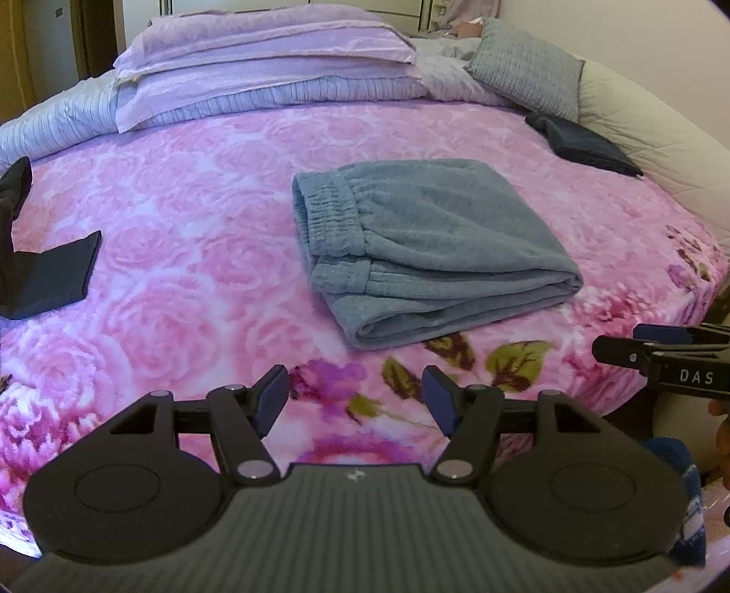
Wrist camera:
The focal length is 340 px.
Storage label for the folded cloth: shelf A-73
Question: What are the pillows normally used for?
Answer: They are normally used to support a person's head while resting or sleeping.

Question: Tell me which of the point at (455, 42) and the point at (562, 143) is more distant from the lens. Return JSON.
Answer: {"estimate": "point at (455, 42)"}

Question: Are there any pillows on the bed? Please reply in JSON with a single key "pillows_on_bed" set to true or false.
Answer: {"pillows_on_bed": true}

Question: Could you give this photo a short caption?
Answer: A robot gripper reaches toward a folded piece of cloth lying on a bed with a floral cover.

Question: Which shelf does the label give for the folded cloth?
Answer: The label gives shelf A-73 for the folded cloth.

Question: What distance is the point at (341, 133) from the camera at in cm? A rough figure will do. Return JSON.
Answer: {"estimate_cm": 66}

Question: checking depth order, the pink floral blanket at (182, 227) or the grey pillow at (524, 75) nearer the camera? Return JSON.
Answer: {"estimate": "pink floral blanket"}

